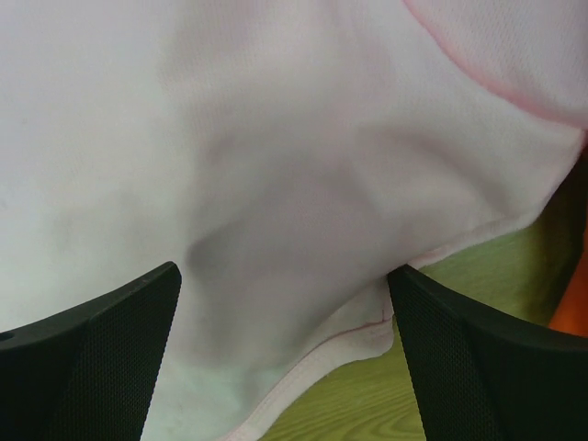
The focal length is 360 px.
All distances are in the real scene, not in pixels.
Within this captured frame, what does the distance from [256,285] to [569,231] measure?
0.126 meters

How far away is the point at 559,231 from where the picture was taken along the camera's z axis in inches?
5.47

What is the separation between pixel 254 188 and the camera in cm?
14.3

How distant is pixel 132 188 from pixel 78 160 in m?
0.025

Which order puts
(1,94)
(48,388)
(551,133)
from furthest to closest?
(1,94) → (551,133) → (48,388)

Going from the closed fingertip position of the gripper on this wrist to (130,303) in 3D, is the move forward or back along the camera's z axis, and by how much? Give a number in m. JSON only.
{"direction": "back", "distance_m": 0.043}

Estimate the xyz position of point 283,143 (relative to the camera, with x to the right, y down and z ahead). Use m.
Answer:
(-0.005, -0.030, 0.135)

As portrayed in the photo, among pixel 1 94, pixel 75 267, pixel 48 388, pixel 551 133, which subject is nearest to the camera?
pixel 48 388

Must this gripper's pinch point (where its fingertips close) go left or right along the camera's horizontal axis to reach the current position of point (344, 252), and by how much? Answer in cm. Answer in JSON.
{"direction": "right", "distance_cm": 2.5}

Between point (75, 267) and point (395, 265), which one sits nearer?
point (395, 265)

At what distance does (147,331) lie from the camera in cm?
11.6

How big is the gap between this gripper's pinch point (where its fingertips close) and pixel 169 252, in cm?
5.0

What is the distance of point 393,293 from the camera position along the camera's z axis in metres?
0.143

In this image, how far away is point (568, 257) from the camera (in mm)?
142

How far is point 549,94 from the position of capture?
11.1 centimetres

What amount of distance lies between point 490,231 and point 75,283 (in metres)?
0.182

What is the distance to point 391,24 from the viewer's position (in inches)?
4.59

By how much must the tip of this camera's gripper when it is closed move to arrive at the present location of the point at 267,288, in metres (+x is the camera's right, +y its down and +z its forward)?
(-0.006, 0.008, 0.005)

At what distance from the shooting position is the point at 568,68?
0.352 feet

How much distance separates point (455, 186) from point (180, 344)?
141 millimetres

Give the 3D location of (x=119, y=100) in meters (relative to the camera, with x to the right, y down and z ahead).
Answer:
(-0.068, -0.047, 0.138)

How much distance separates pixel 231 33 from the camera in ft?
0.414

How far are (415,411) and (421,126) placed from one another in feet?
0.447

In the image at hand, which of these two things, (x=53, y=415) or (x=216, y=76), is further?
(x=216, y=76)

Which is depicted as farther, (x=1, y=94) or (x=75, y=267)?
(x=75, y=267)

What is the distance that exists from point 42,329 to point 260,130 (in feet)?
0.297

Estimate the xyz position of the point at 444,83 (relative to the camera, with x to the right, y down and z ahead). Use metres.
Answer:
(0.049, -0.046, 0.118)
